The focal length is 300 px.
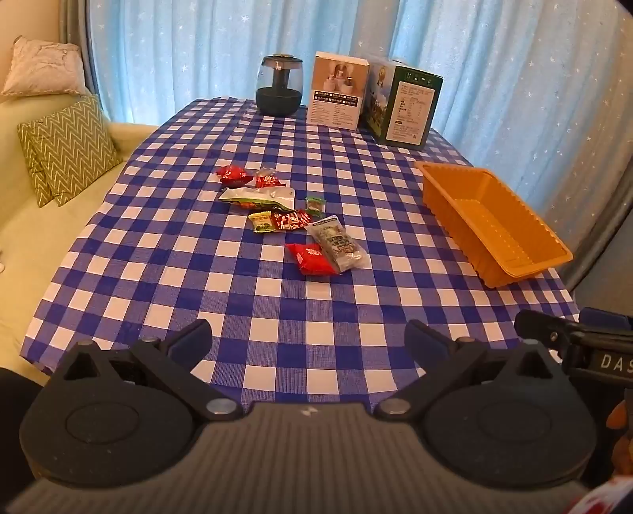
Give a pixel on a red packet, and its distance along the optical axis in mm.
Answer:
[313, 258], 333 mm

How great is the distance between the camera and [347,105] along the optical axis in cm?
67.8

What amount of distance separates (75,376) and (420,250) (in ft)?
1.372

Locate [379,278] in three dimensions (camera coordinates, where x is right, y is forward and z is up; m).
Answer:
(0.088, 0.357, -0.035)

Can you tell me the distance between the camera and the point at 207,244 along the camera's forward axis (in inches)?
14.23

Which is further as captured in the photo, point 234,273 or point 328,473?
point 234,273

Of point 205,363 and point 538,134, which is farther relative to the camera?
point 538,134

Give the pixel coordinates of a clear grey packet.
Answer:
[338, 242]

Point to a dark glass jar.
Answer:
[279, 85]

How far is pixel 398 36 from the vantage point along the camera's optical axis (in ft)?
2.516

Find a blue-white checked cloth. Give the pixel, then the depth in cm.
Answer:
(277, 308), 30.8 cm

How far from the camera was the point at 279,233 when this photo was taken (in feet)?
1.297

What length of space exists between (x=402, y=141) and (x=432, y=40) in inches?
16.77

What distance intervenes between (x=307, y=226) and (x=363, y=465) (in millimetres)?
358

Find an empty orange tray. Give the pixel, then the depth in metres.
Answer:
(494, 222), 0.501 metres

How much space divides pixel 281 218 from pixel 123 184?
29.1cm

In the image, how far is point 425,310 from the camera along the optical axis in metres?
0.328

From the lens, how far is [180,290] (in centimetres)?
30.5

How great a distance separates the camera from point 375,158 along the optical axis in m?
0.602

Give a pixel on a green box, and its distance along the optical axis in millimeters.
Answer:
[407,105], 600 millimeters

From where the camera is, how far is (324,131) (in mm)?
683

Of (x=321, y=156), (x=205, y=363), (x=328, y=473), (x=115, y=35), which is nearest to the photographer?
(x=328, y=473)

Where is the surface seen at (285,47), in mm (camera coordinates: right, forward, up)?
(-76, 837, 694)
